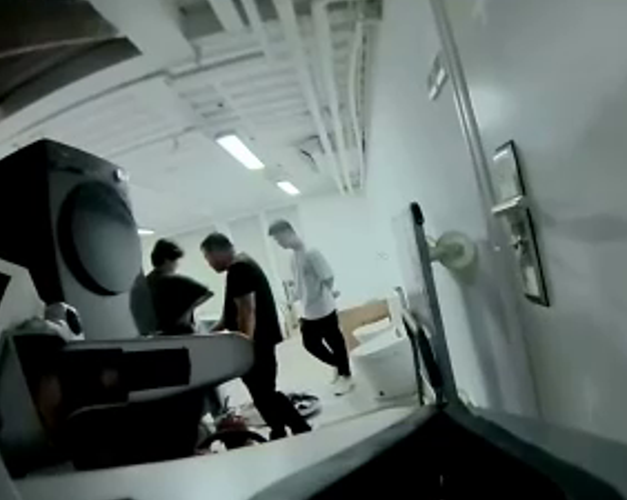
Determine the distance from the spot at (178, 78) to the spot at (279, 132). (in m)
1.36 meters
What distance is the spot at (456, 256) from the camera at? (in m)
0.93 meters
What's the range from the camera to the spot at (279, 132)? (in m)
3.35 meters
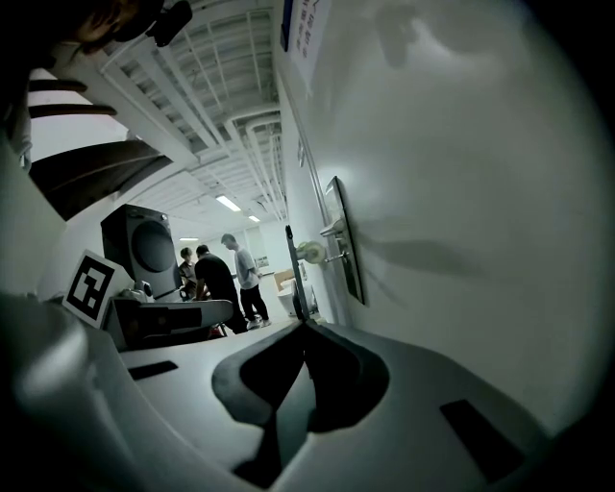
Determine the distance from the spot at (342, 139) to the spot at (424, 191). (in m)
0.20 meters
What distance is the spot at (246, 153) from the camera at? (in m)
1.44 meters
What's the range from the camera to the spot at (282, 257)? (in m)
4.38 meters
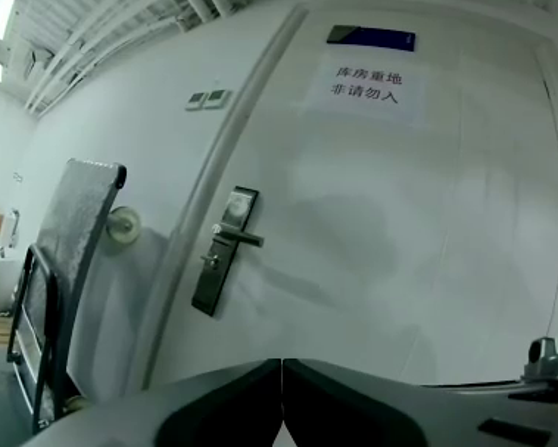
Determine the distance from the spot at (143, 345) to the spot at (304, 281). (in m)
0.53 meters
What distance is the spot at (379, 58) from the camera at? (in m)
0.56 meters
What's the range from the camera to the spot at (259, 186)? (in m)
0.56 meters
